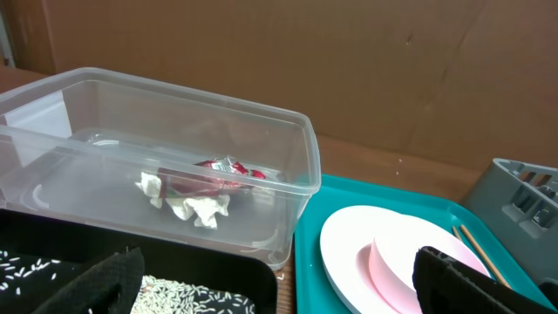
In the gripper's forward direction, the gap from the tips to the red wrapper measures 6.1 inches.
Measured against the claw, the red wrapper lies left.
